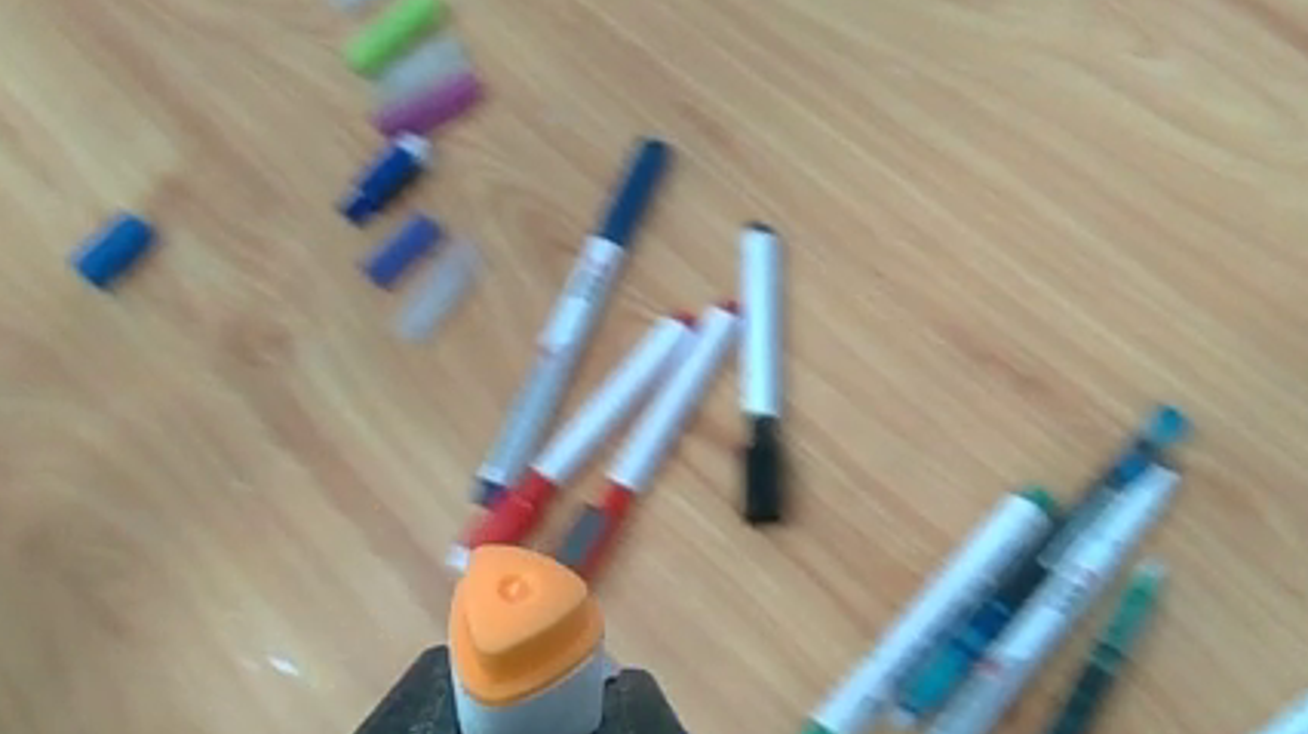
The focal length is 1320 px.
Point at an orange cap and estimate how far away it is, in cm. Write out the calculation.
Position in the image: (526, 624)
Opposite edges: (449, 626), (600, 626)
Apparent span = 600 - 449 = 151 px
Actual span ≈ 1.3 cm
Depth = focal length · actual span / apparent span = 1320 · 1.3 / 151 = 11.4 cm
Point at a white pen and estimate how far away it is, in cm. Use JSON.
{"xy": [1116, 532], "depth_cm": 36.4}
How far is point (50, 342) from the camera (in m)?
0.516
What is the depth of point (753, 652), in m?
0.390
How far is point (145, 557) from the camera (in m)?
0.465
